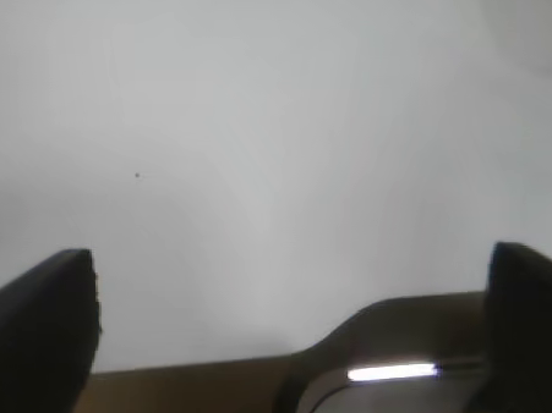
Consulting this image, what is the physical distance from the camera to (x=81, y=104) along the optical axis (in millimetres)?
330

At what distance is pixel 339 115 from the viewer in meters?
0.33

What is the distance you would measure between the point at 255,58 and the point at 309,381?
17.0 cm

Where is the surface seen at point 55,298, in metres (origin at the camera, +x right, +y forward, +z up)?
(-0.036, 0.107, -0.015)

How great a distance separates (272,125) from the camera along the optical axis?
1.087 feet

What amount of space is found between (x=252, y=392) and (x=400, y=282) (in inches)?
3.60

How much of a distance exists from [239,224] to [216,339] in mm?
58

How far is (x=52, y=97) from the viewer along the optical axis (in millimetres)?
330

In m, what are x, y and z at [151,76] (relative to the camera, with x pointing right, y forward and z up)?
(-0.066, 0.333, 0.069)

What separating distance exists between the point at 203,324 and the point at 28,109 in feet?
0.47

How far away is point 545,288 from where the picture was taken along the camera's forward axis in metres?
0.10

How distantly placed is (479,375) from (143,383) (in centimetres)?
16.6

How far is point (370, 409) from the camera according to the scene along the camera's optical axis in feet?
1.05

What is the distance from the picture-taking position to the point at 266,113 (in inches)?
13.08

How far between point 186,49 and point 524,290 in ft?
0.87

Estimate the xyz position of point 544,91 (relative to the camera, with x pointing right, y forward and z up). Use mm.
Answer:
(146, 337, 63)

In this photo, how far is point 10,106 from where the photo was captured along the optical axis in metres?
0.33

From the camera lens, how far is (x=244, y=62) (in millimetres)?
335
